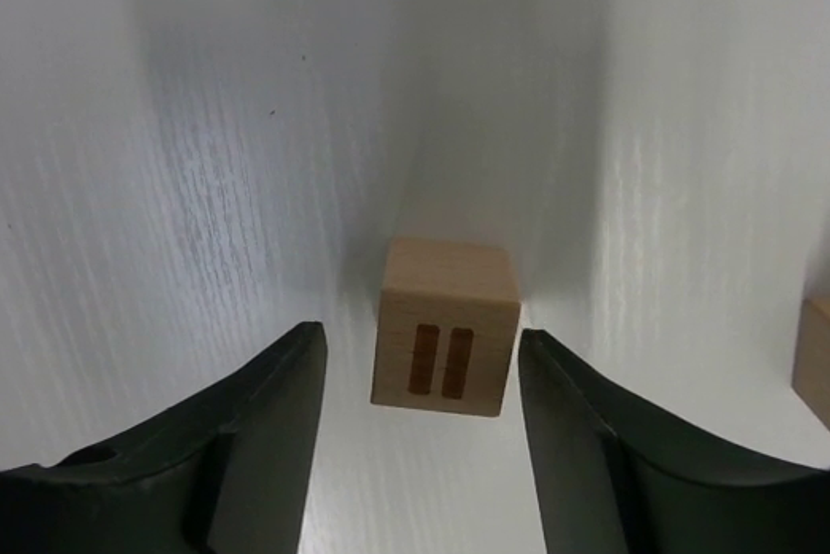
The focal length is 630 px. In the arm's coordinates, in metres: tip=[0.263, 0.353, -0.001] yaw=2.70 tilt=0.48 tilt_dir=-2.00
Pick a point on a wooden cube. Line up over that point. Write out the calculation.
Wooden cube: pixel (450, 295)
Where the gripper would land: (416, 345)
Error right in the picture ≈ 0.008 m
Error up in the picture ≈ 0.019 m
Picture right, in the arm's axes = (cos(yaw), sin(yaw)) = (cos(2.70), sin(2.70)) = (-0.904, 0.427)
Picture up, in the arm's axes = (-sin(yaw), cos(yaw)) = (-0.427, -0.904)
Move = error right · picture right + error up · picture up = 0.008 · (-0.904, 0.427) + 0.019 · (-0.427, -0.904) = (-0.015, -0.014) m
Goal = tip + move = (0.263, 0.353) + (-0.015, -0.014) = (0.248, 0.339) m
Length of the move = √((-0.015)² + (-0.014)²) = 0.021 m
Already lined up (within 0.02 m)? 0.021 ≥ 0.02, so no
